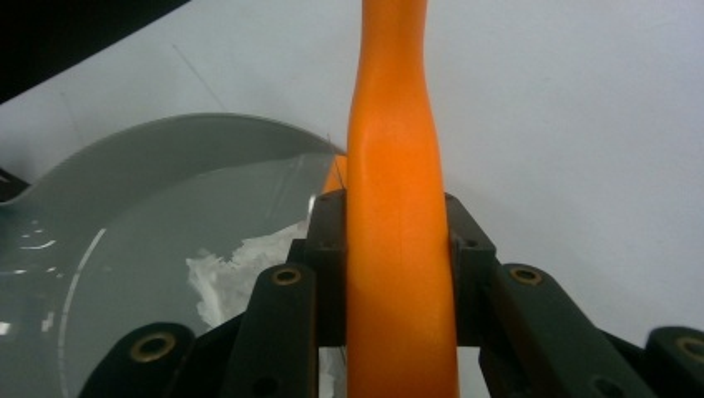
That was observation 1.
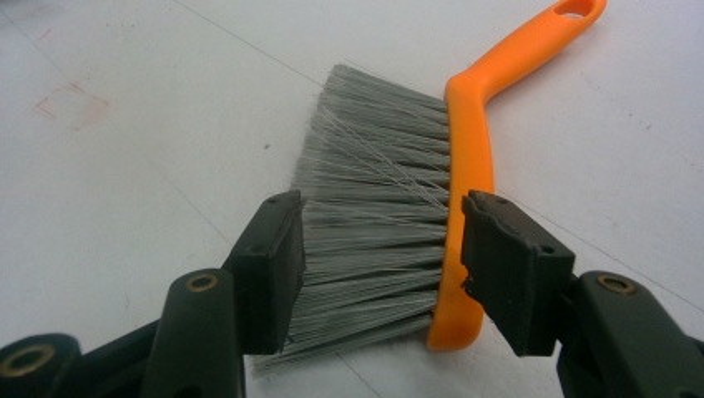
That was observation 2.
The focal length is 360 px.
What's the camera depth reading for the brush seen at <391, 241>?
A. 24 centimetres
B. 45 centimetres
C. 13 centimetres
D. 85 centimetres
C
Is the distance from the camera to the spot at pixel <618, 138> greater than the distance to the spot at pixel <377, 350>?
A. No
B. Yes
B
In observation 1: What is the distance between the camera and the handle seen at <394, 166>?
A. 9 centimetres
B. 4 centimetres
A
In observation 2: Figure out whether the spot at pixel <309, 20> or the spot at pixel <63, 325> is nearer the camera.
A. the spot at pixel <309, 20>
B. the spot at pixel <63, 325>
B
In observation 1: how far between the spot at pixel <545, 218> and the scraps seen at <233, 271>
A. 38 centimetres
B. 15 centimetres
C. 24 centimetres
B
